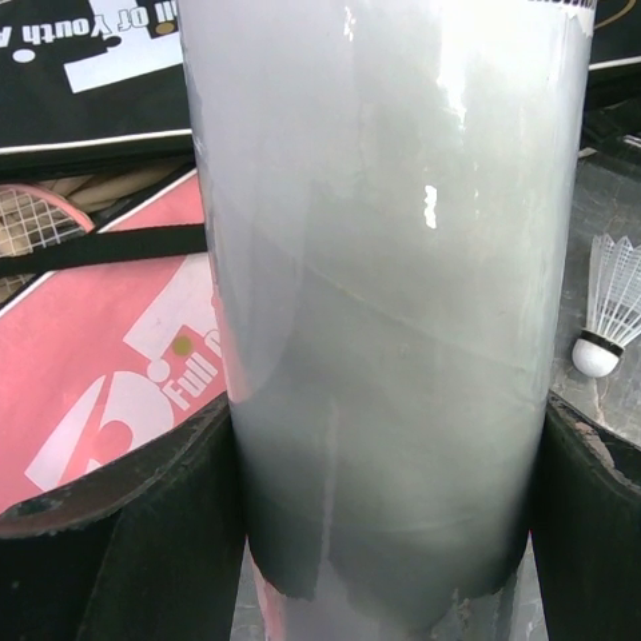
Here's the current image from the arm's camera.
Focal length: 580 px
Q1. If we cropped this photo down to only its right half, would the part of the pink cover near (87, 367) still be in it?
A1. no

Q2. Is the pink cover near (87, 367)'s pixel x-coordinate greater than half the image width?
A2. no

